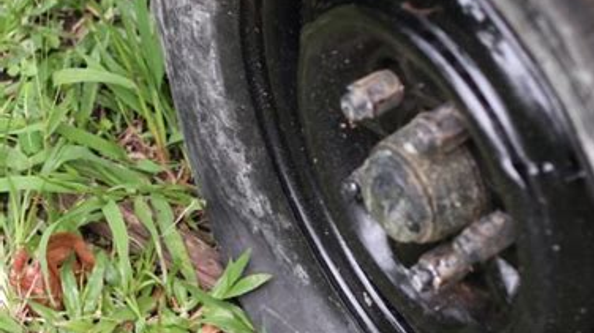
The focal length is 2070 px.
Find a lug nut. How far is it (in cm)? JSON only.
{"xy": [462, 253], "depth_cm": 108.5}
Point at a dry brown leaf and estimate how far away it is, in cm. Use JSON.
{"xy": [56, 259], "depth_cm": 132.4}
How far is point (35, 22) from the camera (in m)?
1.46
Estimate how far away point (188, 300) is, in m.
1.31
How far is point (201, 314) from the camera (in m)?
1.30
